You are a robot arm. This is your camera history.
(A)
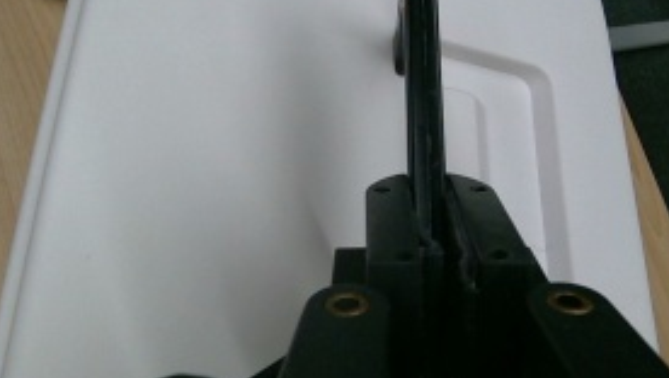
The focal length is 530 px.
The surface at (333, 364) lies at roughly 6 centimeters from the camera.
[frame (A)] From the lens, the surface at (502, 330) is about 8 centimeters away.
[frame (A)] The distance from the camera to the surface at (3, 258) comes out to 27 centimeters.
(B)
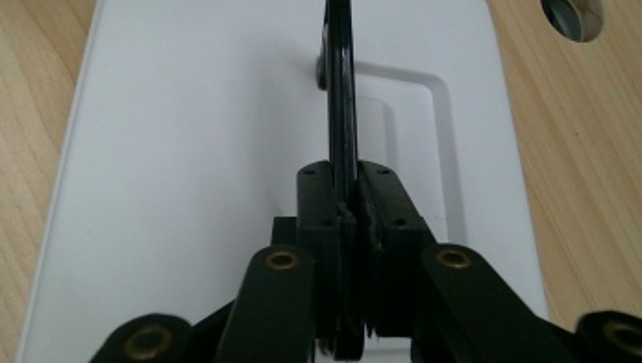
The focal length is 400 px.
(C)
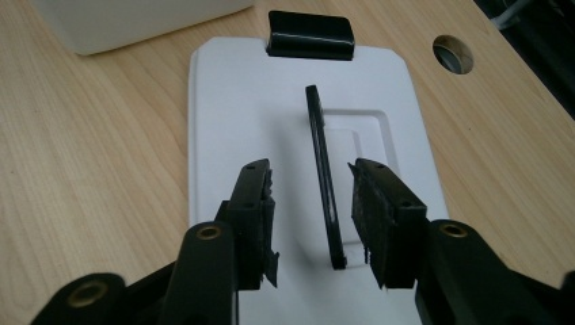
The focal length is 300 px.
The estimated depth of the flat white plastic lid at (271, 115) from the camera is 21 centimeters.
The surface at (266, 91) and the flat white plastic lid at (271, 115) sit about 2 centimeters from each other.
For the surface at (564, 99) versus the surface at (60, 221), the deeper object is the surface at (564, 99).
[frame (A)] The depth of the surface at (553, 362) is 6 centimeters.
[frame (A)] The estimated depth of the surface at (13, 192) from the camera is 27 centimeters.
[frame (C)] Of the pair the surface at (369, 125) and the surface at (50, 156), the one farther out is the surface at (369, 125).
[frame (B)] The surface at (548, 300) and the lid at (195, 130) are 20 centimeters apart.
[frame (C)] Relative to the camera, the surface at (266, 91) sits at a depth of 22 centimeters.
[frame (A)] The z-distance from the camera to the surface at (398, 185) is 12 centimeters.
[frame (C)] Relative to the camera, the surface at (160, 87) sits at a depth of 22 centimeters.
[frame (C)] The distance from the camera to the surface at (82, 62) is 21 centimeters.
